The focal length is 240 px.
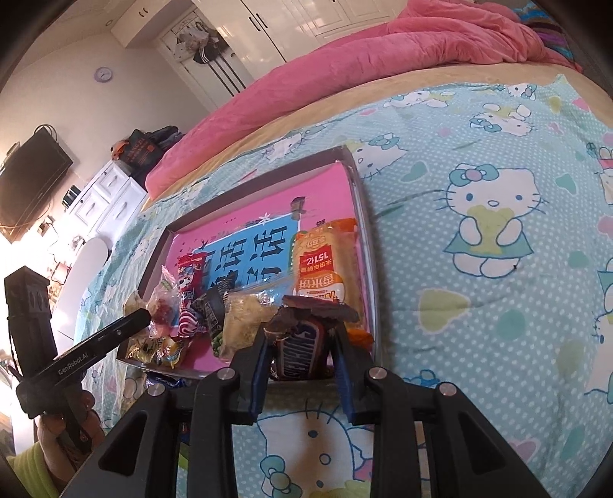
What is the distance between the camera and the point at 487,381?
0.287ft

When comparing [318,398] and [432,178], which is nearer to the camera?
[318,398]

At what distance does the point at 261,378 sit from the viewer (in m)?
0.081

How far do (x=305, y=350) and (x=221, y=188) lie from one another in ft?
1.219

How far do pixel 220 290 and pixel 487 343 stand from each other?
0.198 metres

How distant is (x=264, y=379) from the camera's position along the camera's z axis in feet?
0.278

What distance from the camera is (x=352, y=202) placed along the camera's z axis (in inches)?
8.12

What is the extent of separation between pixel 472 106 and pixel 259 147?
1.259ft

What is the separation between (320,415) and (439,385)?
0.090m

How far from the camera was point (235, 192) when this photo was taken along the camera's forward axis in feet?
0.950

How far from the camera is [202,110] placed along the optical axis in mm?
2551

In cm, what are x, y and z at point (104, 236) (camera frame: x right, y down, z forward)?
(-123.9, -19.4, 106.0)

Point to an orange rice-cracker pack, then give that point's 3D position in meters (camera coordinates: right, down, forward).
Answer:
[322, 268], at (0.012, 0.000, 0.154)

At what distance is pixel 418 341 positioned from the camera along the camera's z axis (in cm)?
12.7

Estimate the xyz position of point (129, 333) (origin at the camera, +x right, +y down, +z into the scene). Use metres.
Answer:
(-0.160, 0.059, 0.166)

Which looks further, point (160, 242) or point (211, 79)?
point (211, 79)

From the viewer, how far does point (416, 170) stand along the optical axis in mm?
195

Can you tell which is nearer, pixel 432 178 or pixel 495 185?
pixel 495 185
